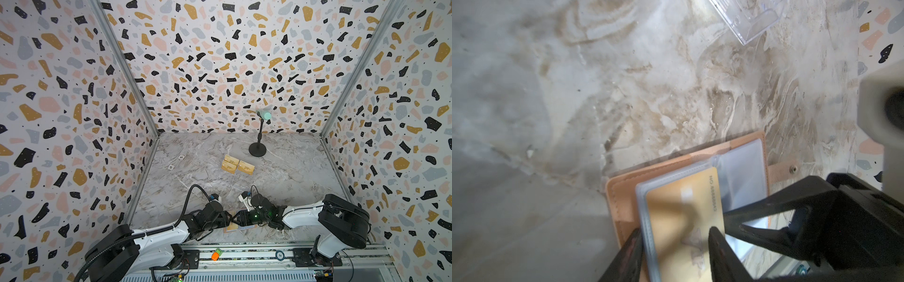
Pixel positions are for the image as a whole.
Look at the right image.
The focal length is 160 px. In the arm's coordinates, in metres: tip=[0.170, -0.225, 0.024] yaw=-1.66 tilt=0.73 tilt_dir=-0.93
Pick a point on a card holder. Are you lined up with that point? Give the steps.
Card holder: pixel (620, 195)
Where the gripper would land if it went straight down: (671, 238)
Offset right in the picture: about -0.026 m
Offset up in the picture: about 0.026 m
Picture right, in the arm's axes = (cos(yaw), sin(yaw)) = (cos(-1.66), sin(-1.66)) = (-0.089, -0.996)
Picture up, in the arm's axes = (-sin(yaw), cos(yaw)) = (0.996, -0.089)
Move = offset right * picture right + offset up * picture up = -0.026 * (-0.089, -0.996) + 0.026 * (0.996, -0.089) = (0.028, 0.024) m
Target = tip + move = (0.170, -0.225) + (0.028, 0.024) = (0.198, -0.201) m
Length of the move = sqrt(0.028^2 + 0.024^2) = 0.037 m
Lined up (within 0.02 m)? 0.037 >= 0.02, so no
